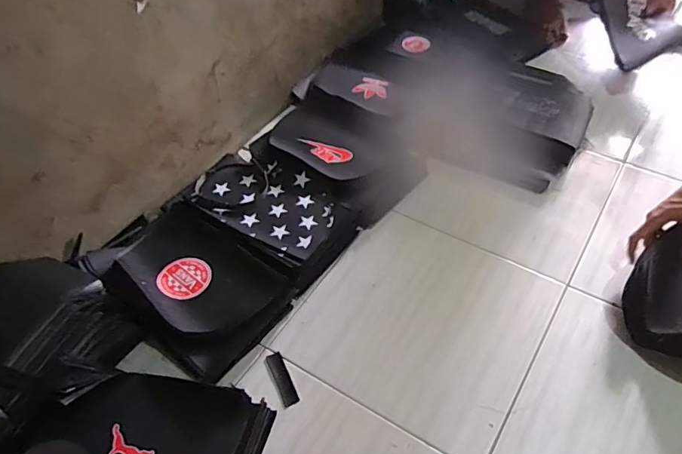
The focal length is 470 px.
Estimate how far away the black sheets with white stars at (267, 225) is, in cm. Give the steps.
Endpoints: (224, 159), (338, 256)
Real size ≈ 31.1 cm
Size in pixels = sqrt((338 - 224)^2 + (256 - 159)^2) = 150 px
Distance = focal length * real size / size in pixels = 470 * 31.1 / 150 = 97.4 cm
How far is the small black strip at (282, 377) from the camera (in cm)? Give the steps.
Endpoints: (270, 354), (292, 405)
Real size ≈ 9.4 cm
Size in pixels = sqrt((292 - 270)^2 + (405 - 354)^2) = 56 px
Distance = focal length * real size / size in pixels = 470 * 9.4 / 56 = 78.9 cm
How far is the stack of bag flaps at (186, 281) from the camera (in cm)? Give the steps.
Endpoints: (144, 228), (263, 338)
Real size ≈ 28.9 cm
Size in pixels = sqrt((263 - 144)^2 + (338 - 228)^2) = 162 px
Distance = focal length * real size / size in pixels = 470 * 28.9 / 162 = 83.8 cm
